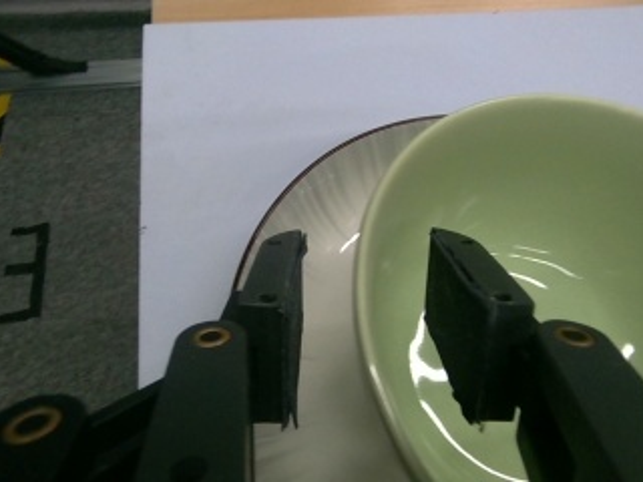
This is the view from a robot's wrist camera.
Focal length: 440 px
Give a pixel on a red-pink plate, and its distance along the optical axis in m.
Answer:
I don't see the red-pink plate anywhere in the frame.
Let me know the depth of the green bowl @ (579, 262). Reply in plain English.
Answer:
The green bowl @ (579, 262) sits 0.14 m from the camera.
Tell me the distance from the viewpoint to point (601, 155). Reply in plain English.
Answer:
From the viewpoint of this photo, point (601, 155) is 0.13 m away.
